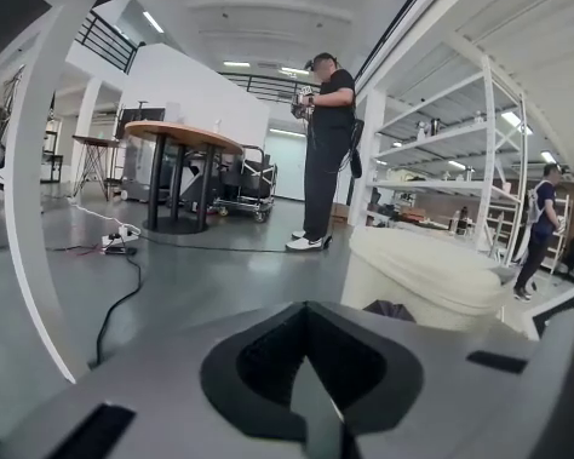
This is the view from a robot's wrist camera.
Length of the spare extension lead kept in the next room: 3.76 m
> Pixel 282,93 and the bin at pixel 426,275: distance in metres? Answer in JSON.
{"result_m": 6.05}
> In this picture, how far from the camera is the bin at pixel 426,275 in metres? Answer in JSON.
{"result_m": 0.18}
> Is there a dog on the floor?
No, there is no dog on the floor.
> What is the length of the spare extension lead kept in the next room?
3.76 m
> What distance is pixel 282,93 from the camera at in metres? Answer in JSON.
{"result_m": 4.61}
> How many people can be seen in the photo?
Two people can be seen.
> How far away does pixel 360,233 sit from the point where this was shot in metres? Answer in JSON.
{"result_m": 0.33}
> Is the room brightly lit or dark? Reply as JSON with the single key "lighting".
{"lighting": "bright"}
